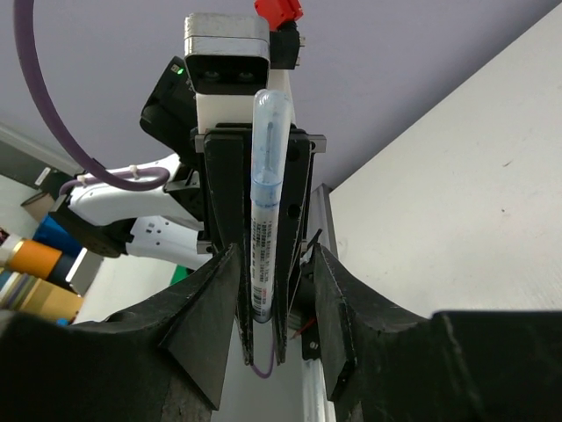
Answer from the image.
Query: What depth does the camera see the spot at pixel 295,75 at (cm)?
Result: 64.1 cm.
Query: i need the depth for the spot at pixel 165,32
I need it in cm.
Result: It's roughly 58.4 cm from the lens.
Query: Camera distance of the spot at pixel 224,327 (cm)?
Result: I'd estimate 11.2 cm.
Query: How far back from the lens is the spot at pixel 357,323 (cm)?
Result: Its depth is about 6.8 cm.
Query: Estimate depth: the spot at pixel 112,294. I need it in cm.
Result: About 207.7 cm.
